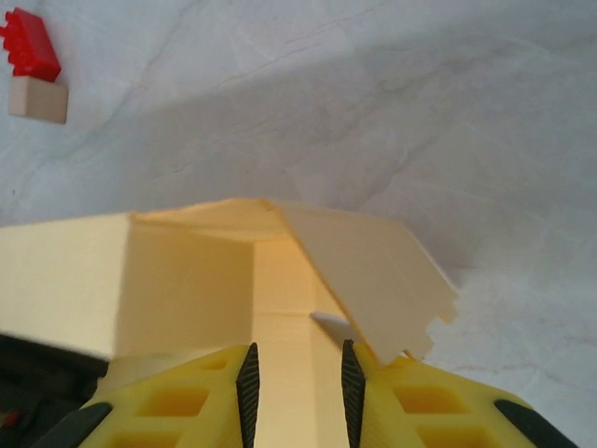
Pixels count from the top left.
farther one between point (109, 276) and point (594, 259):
point (594, 259)
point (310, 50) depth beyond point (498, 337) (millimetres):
42
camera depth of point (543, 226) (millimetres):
134
